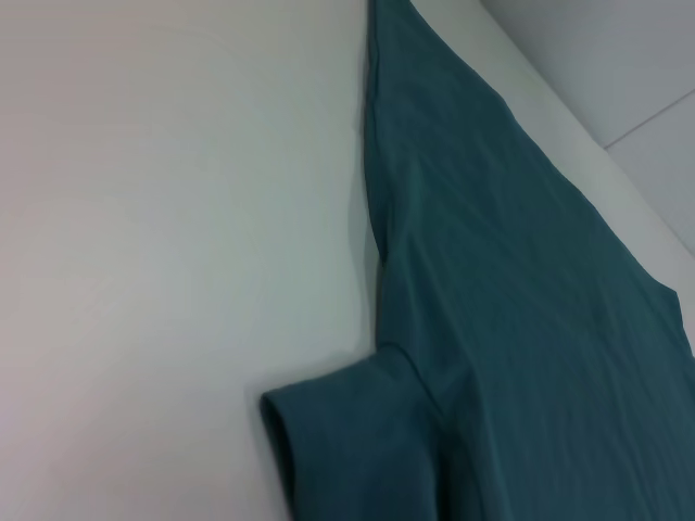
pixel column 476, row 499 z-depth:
10.4in
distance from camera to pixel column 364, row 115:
16.1in
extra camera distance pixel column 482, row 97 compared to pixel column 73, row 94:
15.4in
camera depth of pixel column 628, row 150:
39.7in
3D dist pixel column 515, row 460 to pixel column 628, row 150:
32.4in
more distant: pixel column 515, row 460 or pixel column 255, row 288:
Pixel column 515, row 460
